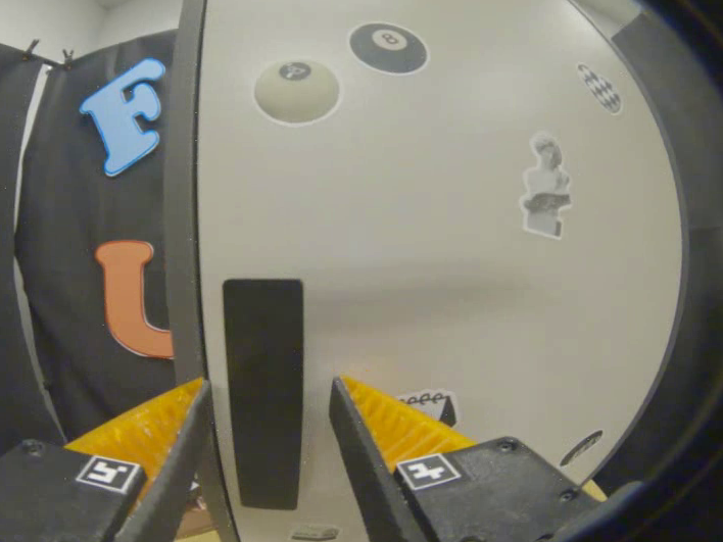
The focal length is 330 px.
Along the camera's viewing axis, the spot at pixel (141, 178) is 54.1 cm out.
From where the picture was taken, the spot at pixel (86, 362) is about 51.4 cm away.
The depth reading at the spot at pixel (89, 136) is 50.0 cm.
